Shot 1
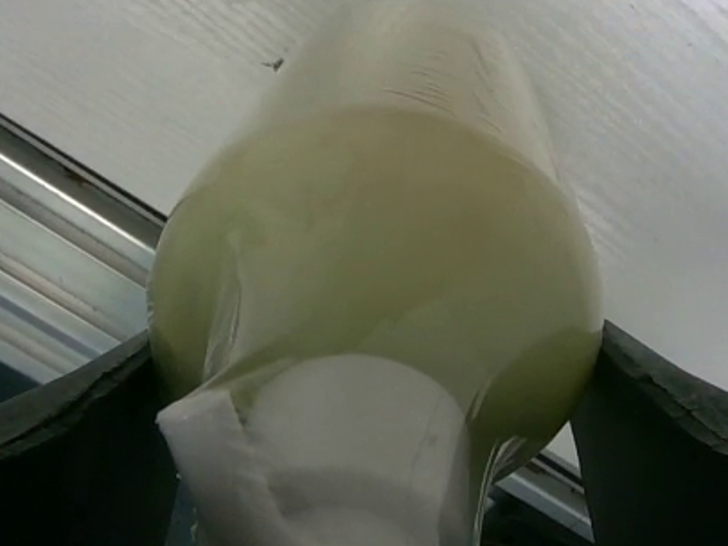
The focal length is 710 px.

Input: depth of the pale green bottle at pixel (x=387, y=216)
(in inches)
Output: 4.3 in
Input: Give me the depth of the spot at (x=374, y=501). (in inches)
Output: 3.4 in
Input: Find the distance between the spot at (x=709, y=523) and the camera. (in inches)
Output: 3.0 in
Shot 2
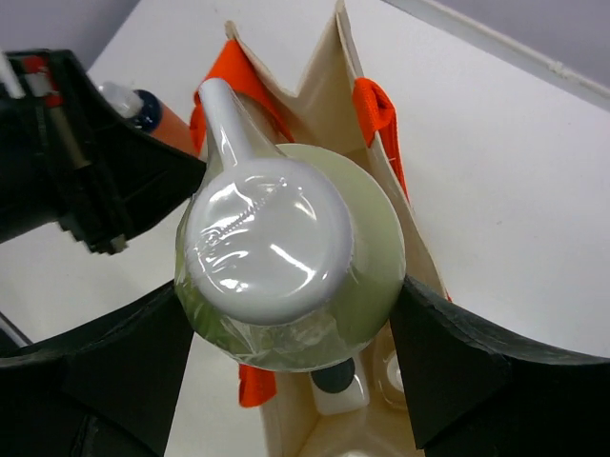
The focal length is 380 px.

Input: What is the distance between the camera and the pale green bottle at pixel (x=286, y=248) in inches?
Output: 3.7 in
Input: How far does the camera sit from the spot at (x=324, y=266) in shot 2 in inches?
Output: 3.6 in
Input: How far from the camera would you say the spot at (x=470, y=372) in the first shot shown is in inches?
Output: 4.4 in
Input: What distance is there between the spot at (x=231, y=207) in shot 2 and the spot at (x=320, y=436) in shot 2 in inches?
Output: 10.3 in
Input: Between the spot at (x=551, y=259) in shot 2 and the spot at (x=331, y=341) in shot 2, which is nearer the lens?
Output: the spot at (x=331, y=341) in shot 2
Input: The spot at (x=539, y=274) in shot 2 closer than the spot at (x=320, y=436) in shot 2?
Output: nope
